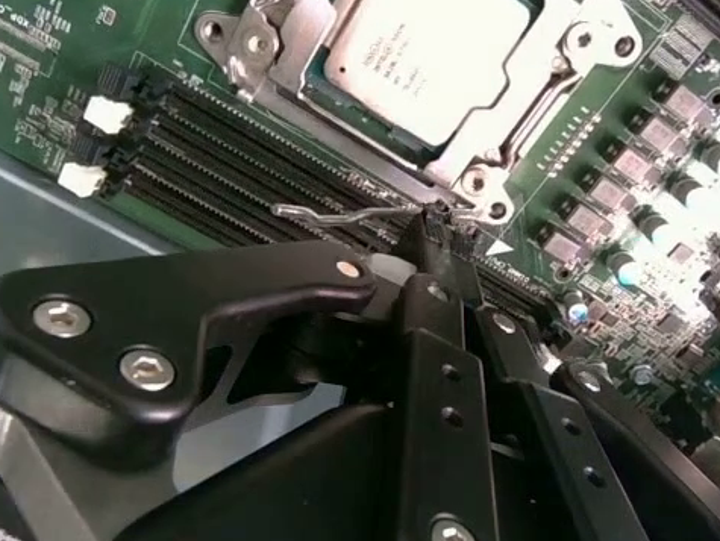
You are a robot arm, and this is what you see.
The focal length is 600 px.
The photo places the point at 417,196 at a depth of 179 mm.
The depth at the point at 150,244 is 185 mm.
The real-world distance between the point at 150,244 and the point at 637,170 is approximately 144 mm.
In this image, the depth of the point at 75,171 is roughly 162 mm.
Of the point at 150,347 and the point at 637,170, the shallower in depth is the point at 150,347.
Of the point at 393,235 and the point at 6,515, the one nearer the lens is the point at 6,515.
